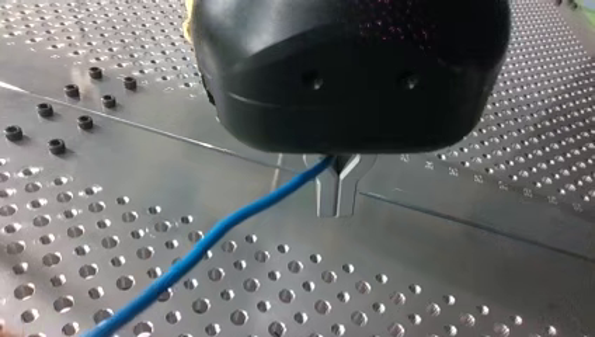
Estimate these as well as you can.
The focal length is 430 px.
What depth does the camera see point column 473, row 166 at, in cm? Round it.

35 centimetres.

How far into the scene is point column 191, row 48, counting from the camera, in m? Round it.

0.41 metres.

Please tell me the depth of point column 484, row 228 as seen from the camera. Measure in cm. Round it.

30 centimetres.

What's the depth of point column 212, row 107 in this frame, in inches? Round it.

14 inches.

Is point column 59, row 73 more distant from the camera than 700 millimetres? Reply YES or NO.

NO.

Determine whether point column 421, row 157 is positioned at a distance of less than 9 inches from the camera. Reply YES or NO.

NO.

